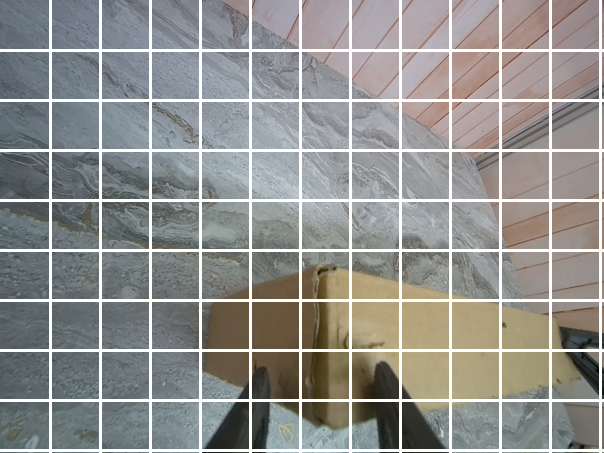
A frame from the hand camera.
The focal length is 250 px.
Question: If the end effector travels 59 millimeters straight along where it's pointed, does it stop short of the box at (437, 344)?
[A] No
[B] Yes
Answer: [A] No

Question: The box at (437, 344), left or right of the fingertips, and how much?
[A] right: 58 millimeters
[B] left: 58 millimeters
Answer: [A] right: 58 millimeters

